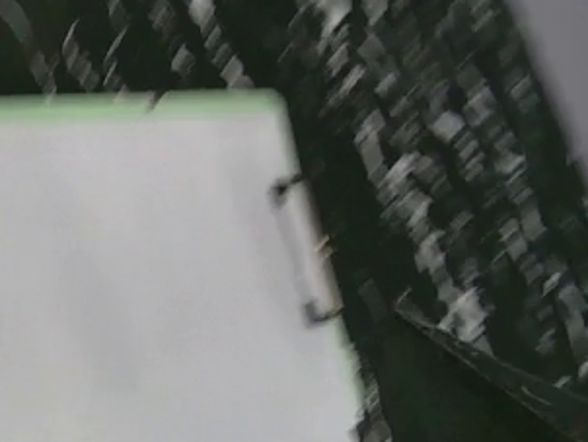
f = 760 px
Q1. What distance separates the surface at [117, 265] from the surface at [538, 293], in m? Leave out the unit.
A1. 0.381

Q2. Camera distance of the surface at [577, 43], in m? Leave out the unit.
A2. 0.792

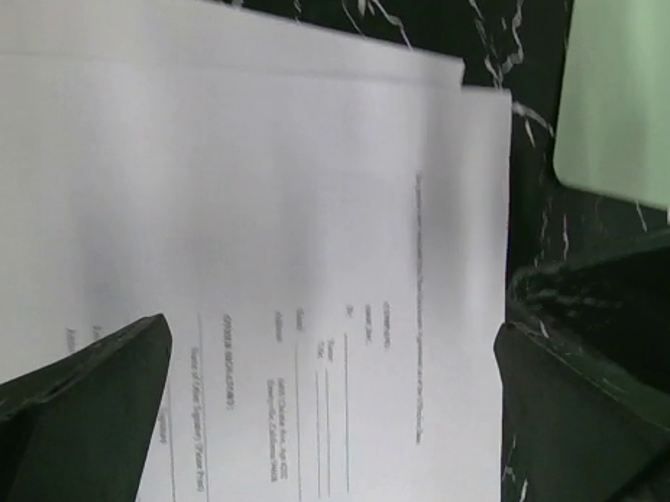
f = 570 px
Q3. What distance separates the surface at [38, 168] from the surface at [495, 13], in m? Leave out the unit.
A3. 0.205

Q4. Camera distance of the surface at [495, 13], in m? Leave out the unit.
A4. 0.261

